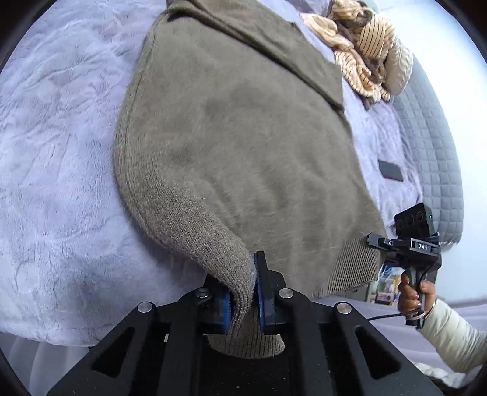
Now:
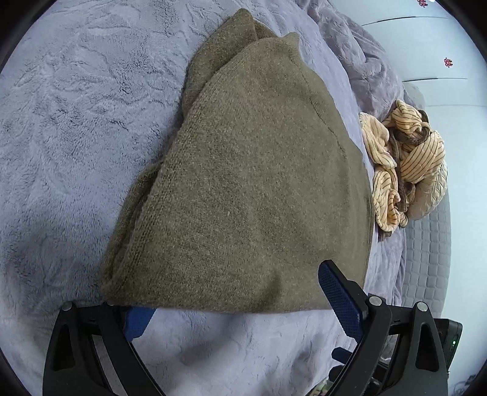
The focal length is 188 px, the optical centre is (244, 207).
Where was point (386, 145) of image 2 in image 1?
[337, 33]
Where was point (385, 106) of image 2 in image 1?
[322, 4]
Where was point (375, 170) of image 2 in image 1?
[334, 51]
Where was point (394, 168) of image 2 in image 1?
[353, 48]
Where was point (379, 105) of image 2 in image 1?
[316, 5]
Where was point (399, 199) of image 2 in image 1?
[369, 73]
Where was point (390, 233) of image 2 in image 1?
[372, 99]
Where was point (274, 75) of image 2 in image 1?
out of view
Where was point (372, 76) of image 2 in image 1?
out of view
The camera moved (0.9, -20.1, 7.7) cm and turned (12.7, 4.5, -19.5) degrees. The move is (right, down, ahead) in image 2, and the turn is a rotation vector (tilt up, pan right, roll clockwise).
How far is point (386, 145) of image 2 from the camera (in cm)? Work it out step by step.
Match in image 1: (337, 33)
Lens distortion: too large to triangulate
Estimated depth ≈ 51.8 cm
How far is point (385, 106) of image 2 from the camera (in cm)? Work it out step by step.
Match in image 1: (322, 4)
Lens distortion: too large to triangulate
Estimated depth ≈ 45.6 cm
